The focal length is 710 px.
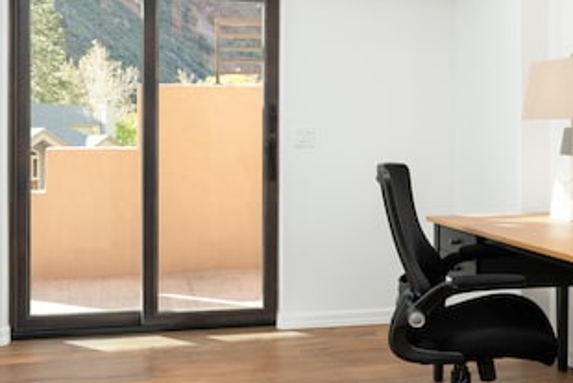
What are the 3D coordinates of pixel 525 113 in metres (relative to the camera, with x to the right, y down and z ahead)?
(1.02, -0.33, 2.97)

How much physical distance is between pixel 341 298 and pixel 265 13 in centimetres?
171

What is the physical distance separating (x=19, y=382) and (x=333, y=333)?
1.63m

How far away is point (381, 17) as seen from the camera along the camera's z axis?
407 cm

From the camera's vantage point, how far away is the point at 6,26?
3704 mm

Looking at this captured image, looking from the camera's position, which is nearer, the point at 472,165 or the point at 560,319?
the point at 560,319

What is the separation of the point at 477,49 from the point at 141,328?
244cm

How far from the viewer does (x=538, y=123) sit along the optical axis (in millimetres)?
3476

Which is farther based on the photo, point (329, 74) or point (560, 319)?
point (329, 74)

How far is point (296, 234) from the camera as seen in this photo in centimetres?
408

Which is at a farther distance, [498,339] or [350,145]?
[350,145]

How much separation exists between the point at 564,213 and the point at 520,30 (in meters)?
0.97

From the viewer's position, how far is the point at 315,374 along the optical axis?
3.29 meters

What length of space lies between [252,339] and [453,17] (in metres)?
2.20

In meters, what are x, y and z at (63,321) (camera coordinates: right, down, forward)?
(-1.23, 0.71, 4.01)

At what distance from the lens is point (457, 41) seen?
4.12m

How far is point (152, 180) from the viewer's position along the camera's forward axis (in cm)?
399

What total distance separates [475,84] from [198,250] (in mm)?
1838

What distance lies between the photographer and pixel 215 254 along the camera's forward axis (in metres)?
4.14

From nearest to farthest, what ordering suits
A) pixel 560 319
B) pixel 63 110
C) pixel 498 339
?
pixel 498 339 < pixel 560 319 < pixel 63 110

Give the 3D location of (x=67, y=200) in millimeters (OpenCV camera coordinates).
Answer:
(-1205, 47, 3968)

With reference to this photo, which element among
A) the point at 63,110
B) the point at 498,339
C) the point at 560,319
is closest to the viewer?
the point at 498,339

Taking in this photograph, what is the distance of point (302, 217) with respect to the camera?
4.07 meters
